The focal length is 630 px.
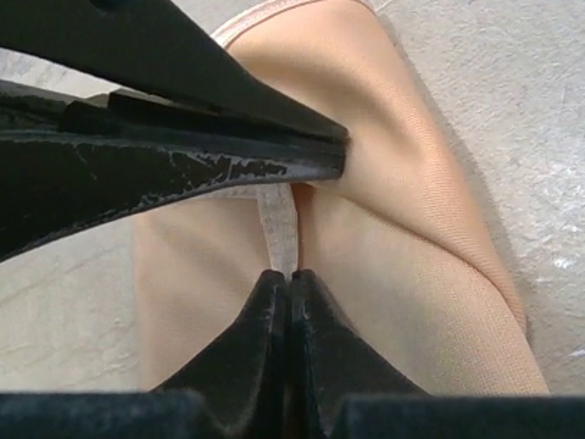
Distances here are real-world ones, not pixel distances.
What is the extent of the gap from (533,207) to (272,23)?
0.269 feet

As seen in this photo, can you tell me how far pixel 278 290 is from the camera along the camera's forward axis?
0.415 feet

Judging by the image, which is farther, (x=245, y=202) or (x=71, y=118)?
(x=245, y=202)

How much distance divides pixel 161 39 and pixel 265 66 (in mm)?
73

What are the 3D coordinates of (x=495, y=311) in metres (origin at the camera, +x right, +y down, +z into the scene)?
(0.039, 0.018, 0.119)

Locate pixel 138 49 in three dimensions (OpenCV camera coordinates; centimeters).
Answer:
(-2.2, -2.4, 8.9)

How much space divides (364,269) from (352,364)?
0.173ft

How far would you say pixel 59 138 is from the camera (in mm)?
83

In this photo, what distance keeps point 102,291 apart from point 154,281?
0.054 meters

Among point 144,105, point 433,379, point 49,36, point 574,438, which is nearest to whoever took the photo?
point 574,438

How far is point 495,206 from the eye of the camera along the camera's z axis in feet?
0.432

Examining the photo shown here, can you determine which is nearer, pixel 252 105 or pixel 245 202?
pixel 252 105

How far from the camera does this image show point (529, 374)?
0.113 meters

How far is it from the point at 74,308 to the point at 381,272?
0.137 meters

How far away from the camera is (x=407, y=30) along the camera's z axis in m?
0.161

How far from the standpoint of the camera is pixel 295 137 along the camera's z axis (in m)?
0.132

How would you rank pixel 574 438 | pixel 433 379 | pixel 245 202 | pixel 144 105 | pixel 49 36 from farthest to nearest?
pixel 245 202 → pixel 433 379 → pixel 144 105 → pixel 49 36 → pixel 574 438

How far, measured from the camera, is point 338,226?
0.485 ft

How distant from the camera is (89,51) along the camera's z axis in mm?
81

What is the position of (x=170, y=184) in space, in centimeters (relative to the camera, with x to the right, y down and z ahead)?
(-2.0, -0.6, 10.4)

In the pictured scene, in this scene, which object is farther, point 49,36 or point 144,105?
point 144,105

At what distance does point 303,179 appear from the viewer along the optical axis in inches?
5.50

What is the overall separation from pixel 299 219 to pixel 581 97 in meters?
0.069
